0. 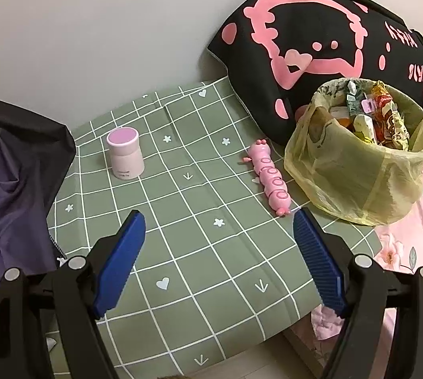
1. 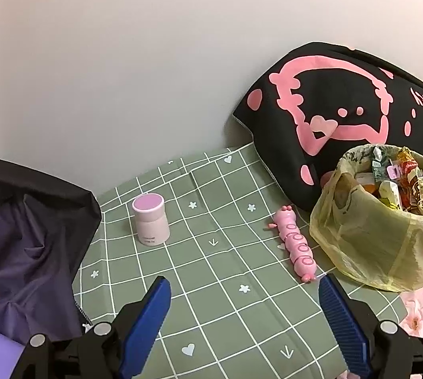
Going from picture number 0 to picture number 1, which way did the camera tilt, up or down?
up

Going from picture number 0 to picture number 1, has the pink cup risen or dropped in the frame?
dropped

